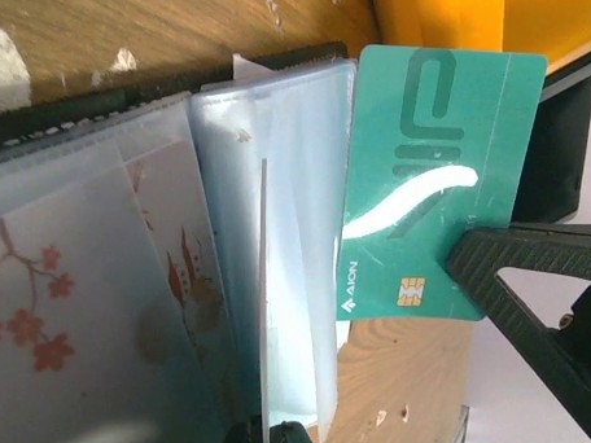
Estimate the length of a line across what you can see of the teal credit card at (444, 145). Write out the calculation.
Real size ~ 8.5 cm
Endpoints: (428, 317), (453, 51)
Size in the image = sqrt((453 - 428)**2 + (317 - 51)**2) = 267 px
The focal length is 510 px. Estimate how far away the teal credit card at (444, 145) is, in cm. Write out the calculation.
Distance from the camera = focal length * real size / size in the image = 510 * 8.5 / 267 = 16.2 cm
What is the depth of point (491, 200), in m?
0.157
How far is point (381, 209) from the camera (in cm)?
16.1
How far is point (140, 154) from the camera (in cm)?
8.2
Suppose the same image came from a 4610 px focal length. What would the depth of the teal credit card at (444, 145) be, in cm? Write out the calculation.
Distance from the camera = focal length * real size / size in the image = 4610 * 8.5 / 267 = 146.8 cm
